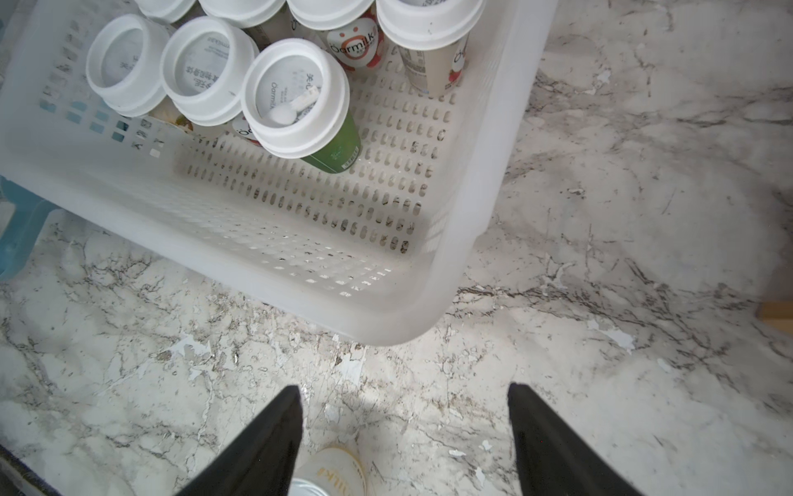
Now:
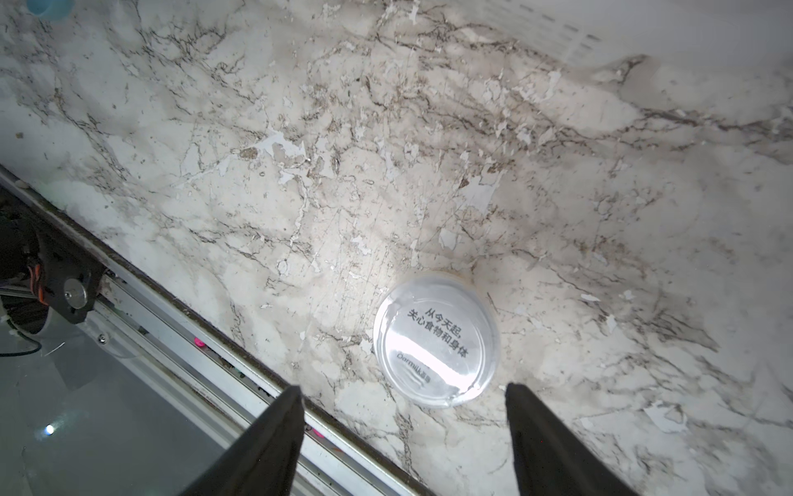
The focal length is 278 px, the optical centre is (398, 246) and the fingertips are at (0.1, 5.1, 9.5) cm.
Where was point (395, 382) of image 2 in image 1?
out of view
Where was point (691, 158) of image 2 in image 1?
[497, 319]
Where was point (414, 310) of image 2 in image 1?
out of view
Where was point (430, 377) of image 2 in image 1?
out of view
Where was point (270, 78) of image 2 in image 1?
[183, 292]
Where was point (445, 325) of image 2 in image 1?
out of view
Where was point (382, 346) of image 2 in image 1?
out of view
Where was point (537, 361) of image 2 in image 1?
out of view
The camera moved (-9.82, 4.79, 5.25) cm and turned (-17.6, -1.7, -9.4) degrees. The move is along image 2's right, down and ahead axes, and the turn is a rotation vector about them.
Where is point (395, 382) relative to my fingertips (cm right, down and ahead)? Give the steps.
In image 1: out of view, so can't triangulate
Depth ≈ 16.4 cm
Right of the camera ≈ -0.2 cm
Down from the camera ≈ 7.5 cm
Offset = (right, down, depth) - fingertips = (-0.2, 7.5, 16.4) - (0.1, 5.1, 9.5) = (-0.3, 2.4, 6.9) cm
Between the fingers? no
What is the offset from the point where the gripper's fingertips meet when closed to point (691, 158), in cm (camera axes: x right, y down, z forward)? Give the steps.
In image 1: (497, 319)
Lens distortion: small
Without the rotation = (497, 319) rotated by (17.6, 1.7, 9.4) degrees = (496, 248)
Shift in x = 496 - 691 = -195 px
Pixels from centre = 496 - 398 = 98 px
Depth = (focal length · move right - pixels from centre · move ahead) / shift = (278 · (-9.82) - 98 · 5.25) / (-195) = (-2729.96 - 514.5) / (-195) = -3244.46 / (-195) = 16.6 cm
Right of the camera ≈ 17.6 cm
Down from the camera ≈ -4.9 cm
Offset = (right, down, depth) - fingertips = (17.6, -4.9, 16.6) - (0.1, 5.1, 9.5) = (17.5, -10.0, 7.1) cm
Between the fingers? no
